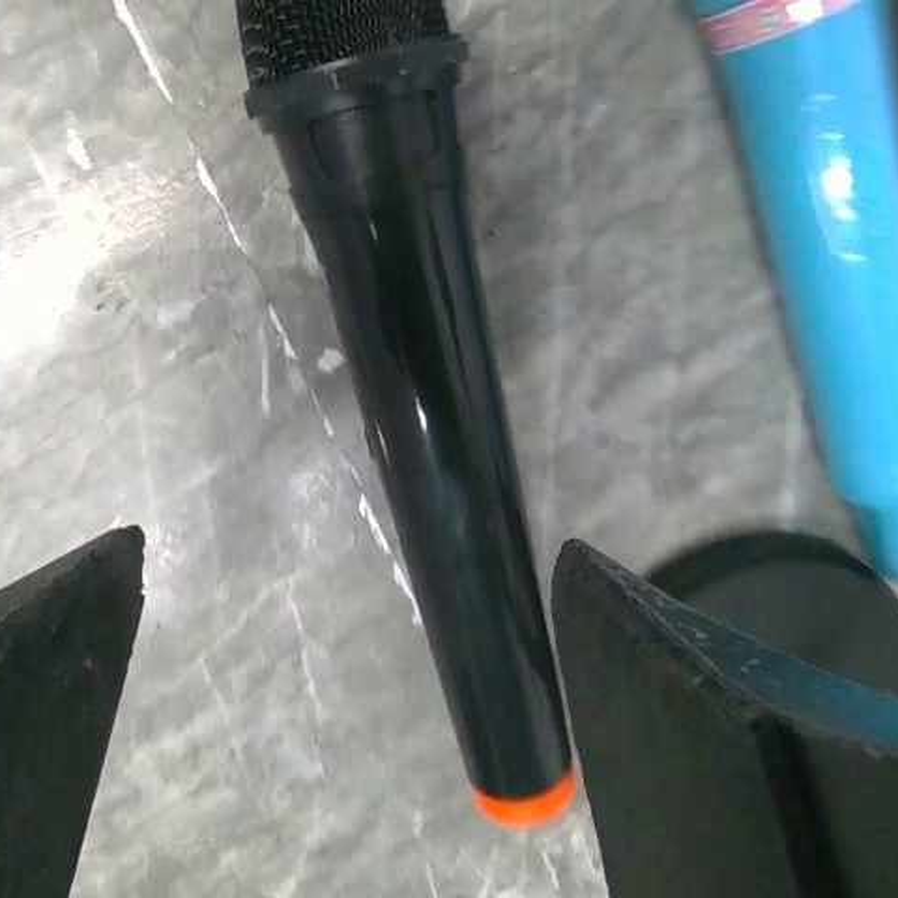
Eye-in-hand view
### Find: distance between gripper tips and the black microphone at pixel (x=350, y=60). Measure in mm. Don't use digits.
Ninety-five millimetres

